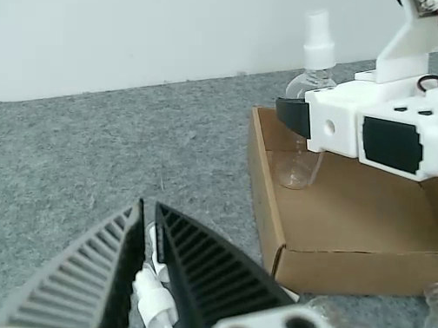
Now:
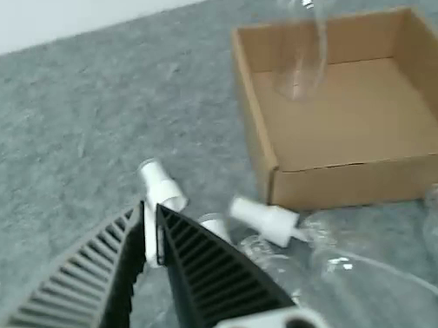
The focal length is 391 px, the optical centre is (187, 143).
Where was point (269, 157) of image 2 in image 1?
[278, 234]
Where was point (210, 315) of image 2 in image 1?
on the gripper
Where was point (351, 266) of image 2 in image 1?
out of view
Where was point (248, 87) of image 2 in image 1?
[262, 163]
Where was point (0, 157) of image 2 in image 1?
[12, 198]
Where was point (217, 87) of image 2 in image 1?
[230, 158]
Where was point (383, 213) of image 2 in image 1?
[385, 306]
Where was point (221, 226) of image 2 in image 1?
hidden
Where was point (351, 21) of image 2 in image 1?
hidden
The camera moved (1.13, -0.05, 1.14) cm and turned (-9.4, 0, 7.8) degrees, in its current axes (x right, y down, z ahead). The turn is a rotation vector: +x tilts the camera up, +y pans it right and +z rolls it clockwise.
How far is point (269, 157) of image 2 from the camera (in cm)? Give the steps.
Match in image 1: (278, 234)
Lens distortion: small
With the camera's turn undone = (278, 234) rotated by (9.4, 0, -7.8) degrees = (283, 156)
Shift in x = 283 - 269 = 14 px
Pixels from centre = 283 - 187 = 96 px
Depth = (focal length * move right - pixels from centre * move ahead) / shift = (391 * 1.13 - 96 * 1.14) / 14 = (441.83 - 109.44) / 14 = 332.39 / 14 = 23.7 cm
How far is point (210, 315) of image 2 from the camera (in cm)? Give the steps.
Match in image 1: it moves with the camera, so can't triangulate
Estimated depth: about 8.1 cm
